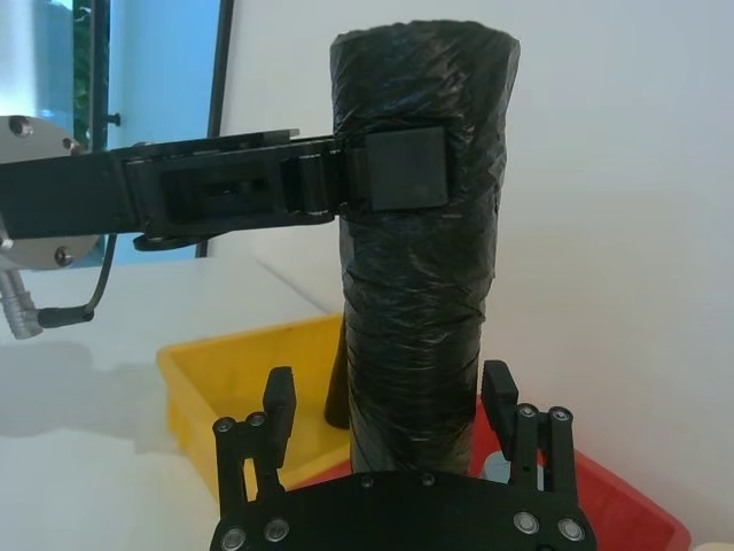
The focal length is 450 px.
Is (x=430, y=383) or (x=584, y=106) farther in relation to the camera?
(x=584, y=106)

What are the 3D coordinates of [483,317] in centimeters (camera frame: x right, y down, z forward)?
(3.5, 1.3, 13.6)

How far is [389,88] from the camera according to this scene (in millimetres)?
107

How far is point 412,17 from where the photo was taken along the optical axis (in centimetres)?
52.4

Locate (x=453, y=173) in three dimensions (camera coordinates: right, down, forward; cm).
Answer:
(2.1, -2.5, 11.1)

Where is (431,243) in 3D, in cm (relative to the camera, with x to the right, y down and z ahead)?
(1.7, -0.8, 11.6)

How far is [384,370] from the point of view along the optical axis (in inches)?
5.19

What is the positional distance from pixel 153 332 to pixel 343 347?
0.258m

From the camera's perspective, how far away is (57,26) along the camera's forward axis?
196.0 centimetres

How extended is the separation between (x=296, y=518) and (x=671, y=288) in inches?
14.56

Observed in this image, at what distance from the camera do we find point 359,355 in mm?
138

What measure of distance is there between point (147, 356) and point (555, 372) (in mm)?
422

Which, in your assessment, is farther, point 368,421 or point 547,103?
point 547,103

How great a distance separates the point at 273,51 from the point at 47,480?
64.5cm

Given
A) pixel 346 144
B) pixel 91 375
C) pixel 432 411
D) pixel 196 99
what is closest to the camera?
pixel 346 144

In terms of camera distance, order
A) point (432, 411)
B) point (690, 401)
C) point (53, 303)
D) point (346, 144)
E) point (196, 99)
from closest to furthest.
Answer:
point (346, 144) → point (432, 411) → point (690, 401) → point (53, 303) → point (196, 99)

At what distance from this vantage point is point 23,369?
1.406 ft

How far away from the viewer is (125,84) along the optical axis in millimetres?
1282

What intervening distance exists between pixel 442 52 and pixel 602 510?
37.4cm

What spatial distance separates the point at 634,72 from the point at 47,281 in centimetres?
70.0

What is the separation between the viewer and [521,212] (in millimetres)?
446

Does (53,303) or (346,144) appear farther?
(53,303)

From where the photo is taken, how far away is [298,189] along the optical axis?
0.106 meters
